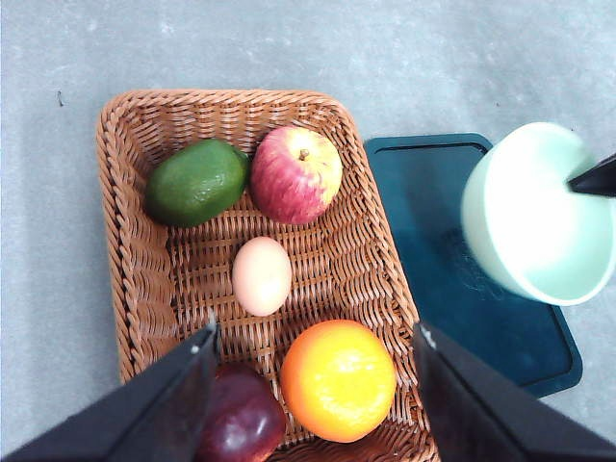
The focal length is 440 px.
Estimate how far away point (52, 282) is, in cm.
31.6
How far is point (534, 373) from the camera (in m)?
0.40
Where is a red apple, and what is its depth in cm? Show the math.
Position in the image: (295, 175)
Endpoints: (277, 221), (312, 132)
Size in the image = √((312 - 277)² + (221 - 132)²) = 96 px
Physical size ≈ 7.5 cm
Depth = focal length × physical size / size in the image = 440 × 7.5 / 96 = 34.4 cm
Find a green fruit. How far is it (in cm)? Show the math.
Position in the image: (199, 182)
Endpoints: (150, 214), (242, 153)
Size in the image = √((242 - 150)² + (214 - 153)²) = 110 px
Physical size ≈ 8.2 cm
Depth = focal length × physical size / size in the image = 440 × 8.2 / 110 = 32.8 cm
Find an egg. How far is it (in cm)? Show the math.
Position in the image: (262, 265)
Endpoints: (261, 237), (261, 316)
Size in the image = 316 - 237 = 79 px
Physical size ≈ 5.9 cm
Depth = focal length × physical size / size in the image = 440 × 5.9 / 79 = 32.9 cm
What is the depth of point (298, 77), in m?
0.46
